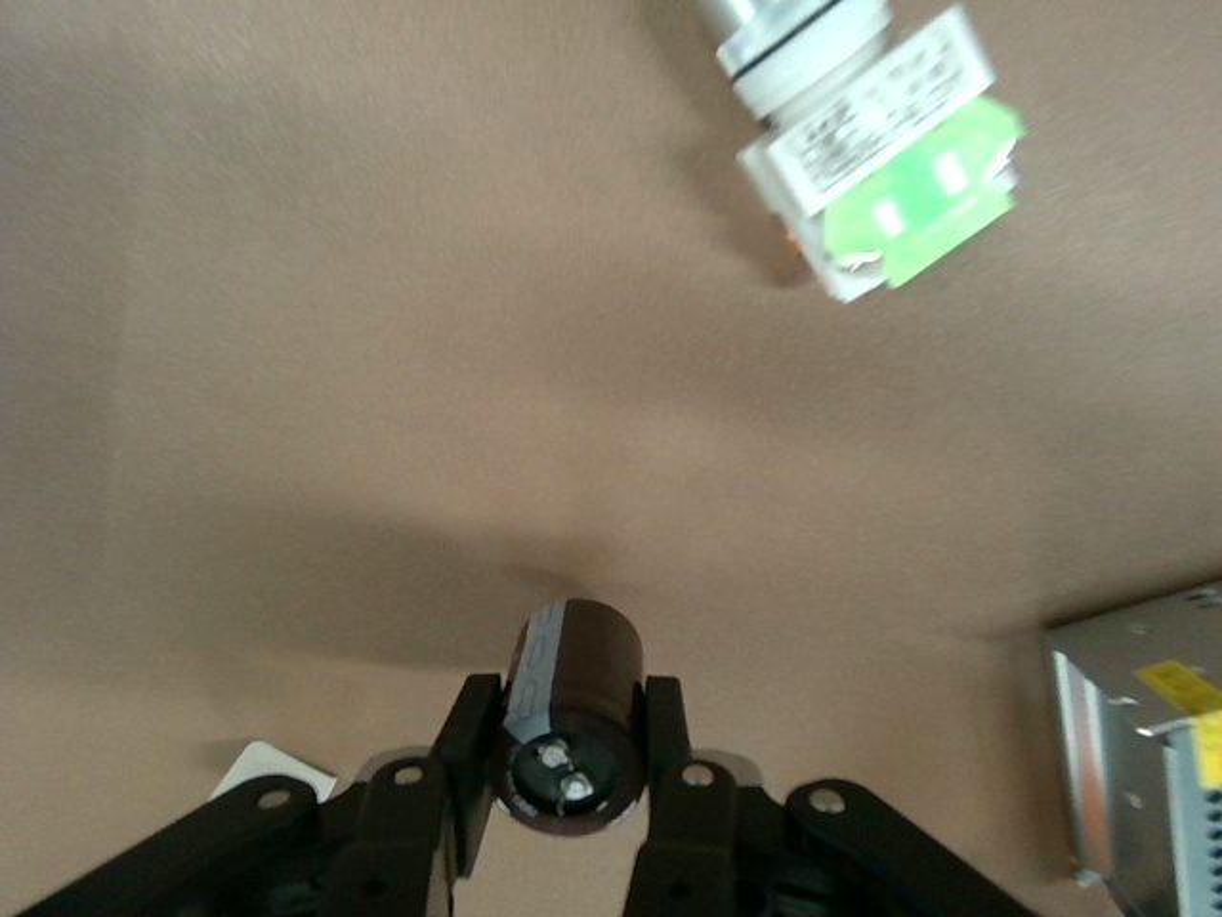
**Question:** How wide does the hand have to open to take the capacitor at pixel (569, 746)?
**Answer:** I'd estimate 2.6 cm.

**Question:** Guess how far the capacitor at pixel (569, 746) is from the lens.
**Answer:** It's about 13.7 cm away.

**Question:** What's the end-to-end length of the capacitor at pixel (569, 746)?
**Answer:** Around 4.9 cm long.

